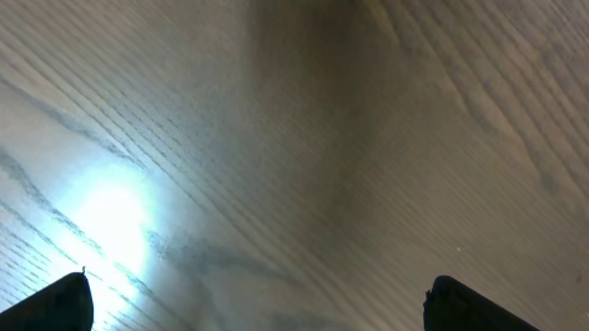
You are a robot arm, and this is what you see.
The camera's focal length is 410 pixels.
<question>how far away is the spot at (582, 324) from the camera in this shot
A rough figure will do. Say it as you would aloud.</question>
<answer>Thirty-eight centimetres.</answer>
<question>Between the spot at (427, 241) and the spot at (97, 54), what's the distance? A rough figure will do. Say it as you would aloud.</question>
<answer>Twenty-eight centimetres.</answer>
<question>Quick check: how far is the spot at (248, 224) from the spot at (582, 324)? A rough figure will do. Say it as you would aloud.</question>
<answer>Thirty-one centimetres.</answer>
<question>What's the camera depth reading for the spot at (427, 241)? A rough figure will do. Say it as you would aloud.</question>
<answer>Thirty-three centimetres.</answer>
<question>What's the depth to the spot at (97, 54)? A rough figure will do. Say it as you would aloud.</question>
<answer>Twenty-six centimetres.</answer>
